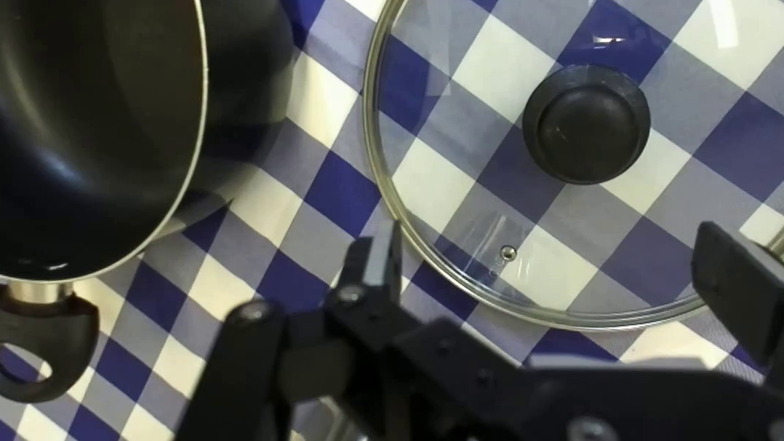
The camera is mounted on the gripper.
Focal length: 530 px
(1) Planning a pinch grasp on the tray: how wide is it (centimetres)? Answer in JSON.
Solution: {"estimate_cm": null}
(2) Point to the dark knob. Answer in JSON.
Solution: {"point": [586, 124]}
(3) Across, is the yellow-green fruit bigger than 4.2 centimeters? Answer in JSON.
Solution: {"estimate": null}
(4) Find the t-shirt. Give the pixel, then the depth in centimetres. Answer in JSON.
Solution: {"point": null, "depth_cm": null}
